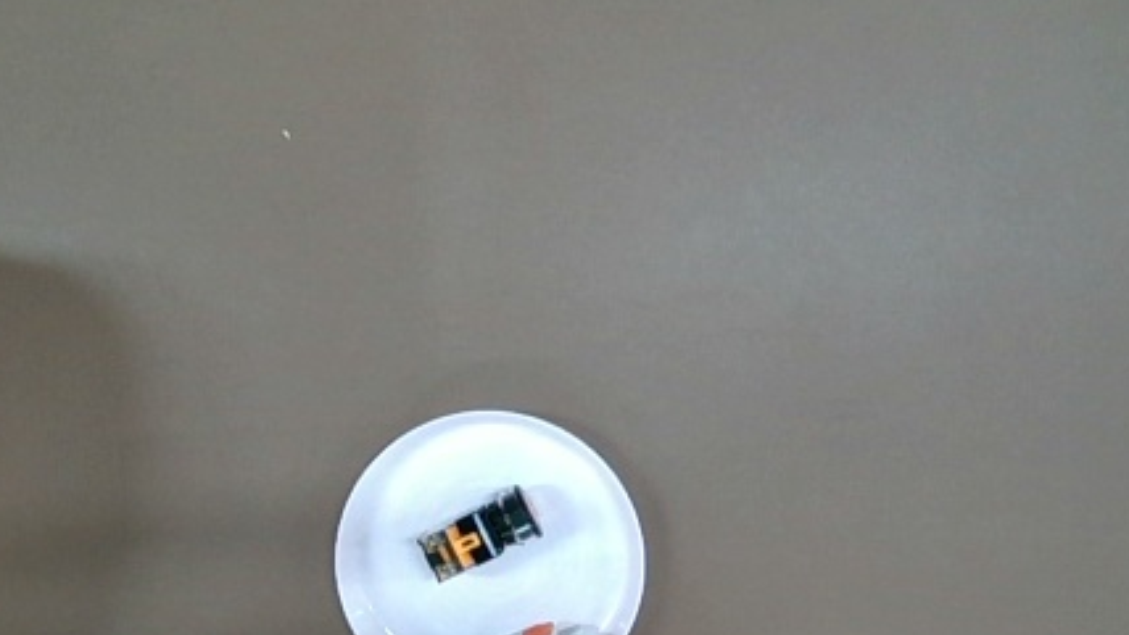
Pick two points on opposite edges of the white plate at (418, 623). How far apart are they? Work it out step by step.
Physical span ≈ 18.4 cm
Opposite edges: (336, 562), (644, 562)
Span in pixels = 644 - 336 = 308 px
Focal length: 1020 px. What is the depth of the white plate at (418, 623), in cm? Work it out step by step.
Distance = focal length * physical span / span in pixels = 1020 * 18.4 / 308 = 60.9 cm
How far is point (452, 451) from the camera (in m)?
0.611
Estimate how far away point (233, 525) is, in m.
0.625
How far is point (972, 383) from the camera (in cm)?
60.5
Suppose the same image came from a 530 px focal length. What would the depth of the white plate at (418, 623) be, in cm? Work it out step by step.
Distance = focal length * physical span / span in pixels = 530 * 18.4 / 308 = 31.7 cm
